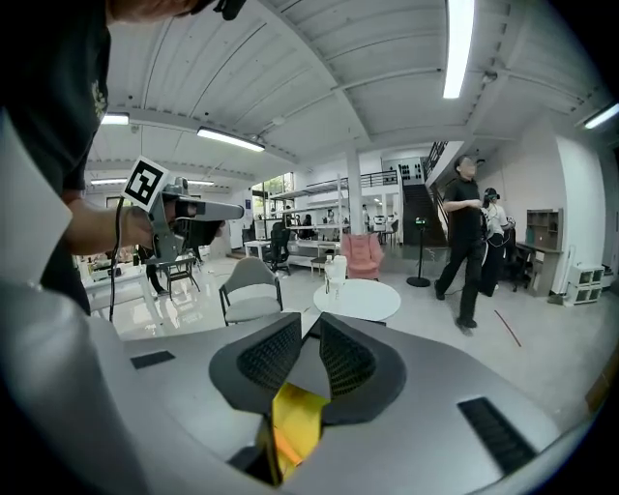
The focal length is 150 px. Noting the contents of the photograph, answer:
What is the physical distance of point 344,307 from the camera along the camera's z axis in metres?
0.704

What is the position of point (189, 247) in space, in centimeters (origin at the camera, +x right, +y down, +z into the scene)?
(-22.2, 0.6, 22.5)

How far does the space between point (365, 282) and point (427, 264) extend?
233.8 centimetres

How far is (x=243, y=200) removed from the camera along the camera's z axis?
5719 millimetres

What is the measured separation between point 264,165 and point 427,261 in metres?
4.782

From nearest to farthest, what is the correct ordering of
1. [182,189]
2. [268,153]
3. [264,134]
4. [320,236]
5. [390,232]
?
[182,189], [264,134], [268,153], [390,232], [320,236]

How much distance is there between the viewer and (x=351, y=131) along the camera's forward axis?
2.444 metres

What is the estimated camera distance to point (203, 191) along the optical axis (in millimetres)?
4911

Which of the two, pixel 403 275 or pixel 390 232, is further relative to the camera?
pixel 390 232

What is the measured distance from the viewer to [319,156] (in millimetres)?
3271

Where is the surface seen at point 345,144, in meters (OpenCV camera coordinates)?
(0.765, -2.164, 2.808)

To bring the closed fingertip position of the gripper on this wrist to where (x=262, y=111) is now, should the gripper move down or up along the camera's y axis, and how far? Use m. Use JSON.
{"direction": "up", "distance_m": 2.119}

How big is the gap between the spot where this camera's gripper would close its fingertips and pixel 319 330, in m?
0.313

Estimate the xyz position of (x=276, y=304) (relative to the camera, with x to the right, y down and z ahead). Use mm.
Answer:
(-285, 499, 1156)

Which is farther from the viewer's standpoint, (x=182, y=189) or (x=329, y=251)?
(x=329, y=251)

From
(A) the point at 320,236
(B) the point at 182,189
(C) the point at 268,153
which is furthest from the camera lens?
(A) the point at 320,236

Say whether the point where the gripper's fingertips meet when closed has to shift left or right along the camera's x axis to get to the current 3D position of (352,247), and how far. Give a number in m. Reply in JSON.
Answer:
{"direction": "right", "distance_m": 0.738}

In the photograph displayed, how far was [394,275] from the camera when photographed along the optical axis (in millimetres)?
2606

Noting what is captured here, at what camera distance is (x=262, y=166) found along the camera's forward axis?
4097 millimetres

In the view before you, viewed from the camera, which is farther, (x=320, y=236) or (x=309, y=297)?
(x=320, y=236)

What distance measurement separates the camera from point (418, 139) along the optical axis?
204.1cm

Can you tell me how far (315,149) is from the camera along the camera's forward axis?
3.217m

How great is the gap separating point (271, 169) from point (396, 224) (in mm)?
4170

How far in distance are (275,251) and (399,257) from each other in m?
2.625

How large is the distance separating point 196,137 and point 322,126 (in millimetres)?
2414

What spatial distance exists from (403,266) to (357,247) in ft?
3.631

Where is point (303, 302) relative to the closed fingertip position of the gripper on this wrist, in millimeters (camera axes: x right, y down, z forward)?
(-100, 798, 1964)
